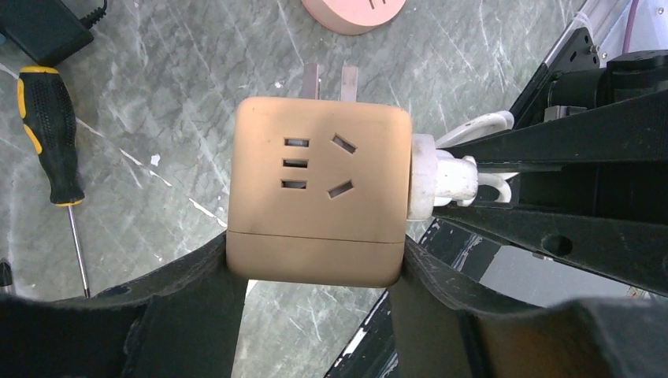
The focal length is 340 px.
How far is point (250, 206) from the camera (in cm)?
10.0
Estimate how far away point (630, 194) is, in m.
0.12
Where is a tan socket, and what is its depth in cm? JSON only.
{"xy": [318, 190], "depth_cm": 10.0}
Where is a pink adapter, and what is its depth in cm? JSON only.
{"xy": [349, 16], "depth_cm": 26.8}
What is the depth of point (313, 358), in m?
0.34
